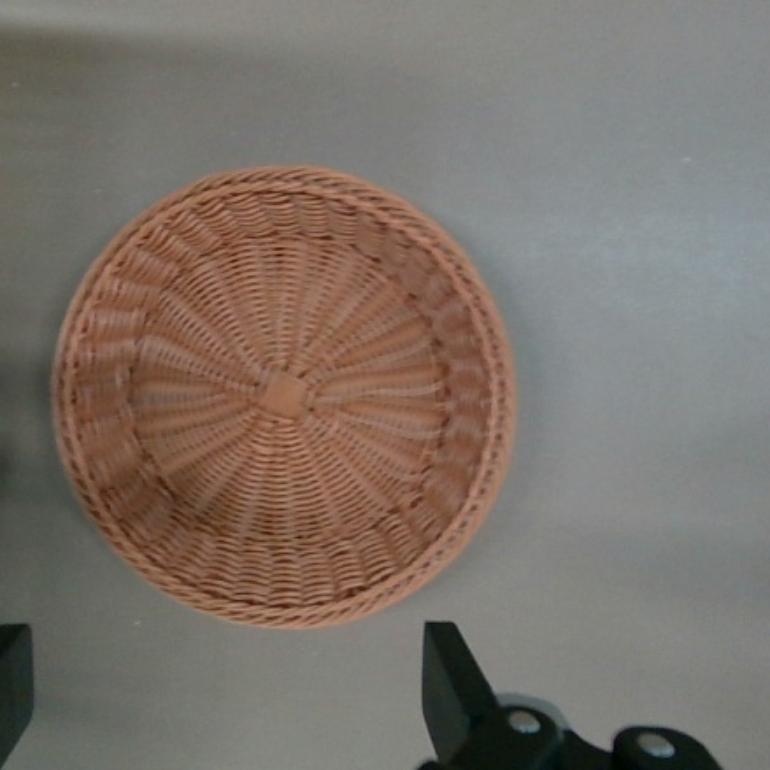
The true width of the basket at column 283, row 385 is 28.7 centimeters.
